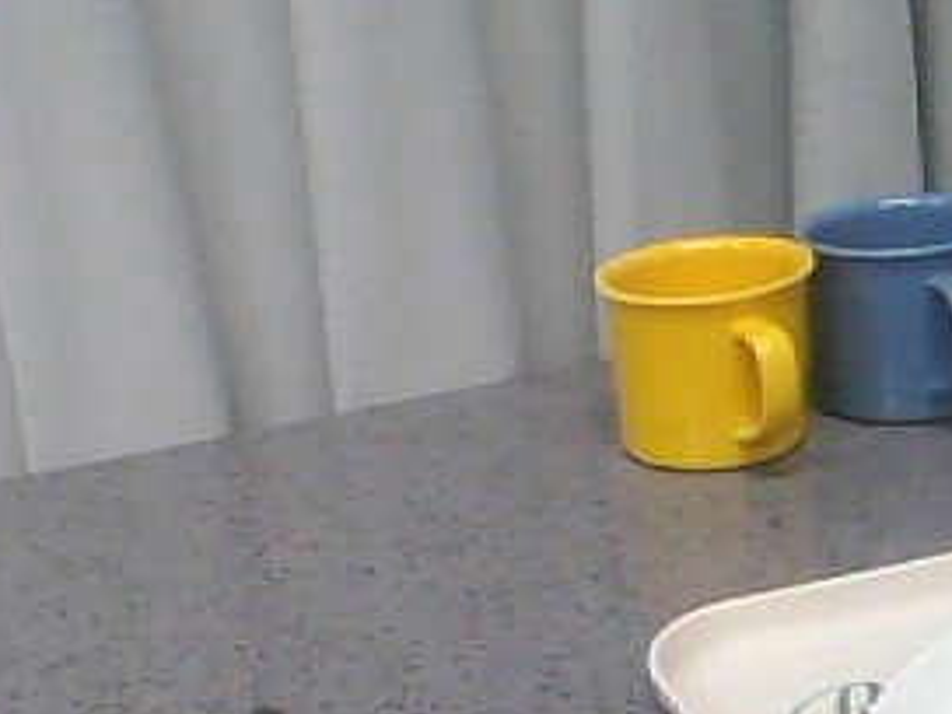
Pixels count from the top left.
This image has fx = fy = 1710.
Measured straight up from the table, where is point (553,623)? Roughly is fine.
0 millimetres
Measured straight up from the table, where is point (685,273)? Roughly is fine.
61 millimetres
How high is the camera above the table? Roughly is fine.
252 millimetres
